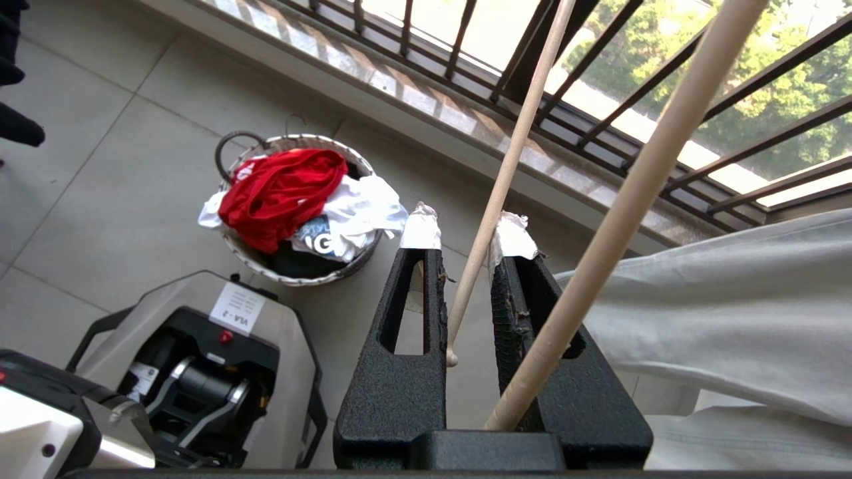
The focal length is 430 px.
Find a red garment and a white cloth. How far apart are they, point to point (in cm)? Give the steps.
Red garment: at (285, 183), depth ≈ 93.4 cm
White cloth: at (362, 210), depth ≈ 98.8 cm
Offset across the image ≈ 16.7 cm
Depth offset = 98.8 - 93.4 = 5.4 cm
Total distance = √(offset across the image² + depth offset²) = √(16.7² + 5.4²) = 17.6 cm
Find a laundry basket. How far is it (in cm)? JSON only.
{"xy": [279, 144], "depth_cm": 103.5}
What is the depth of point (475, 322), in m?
1.335
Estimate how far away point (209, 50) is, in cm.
139.9
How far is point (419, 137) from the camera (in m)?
1.306
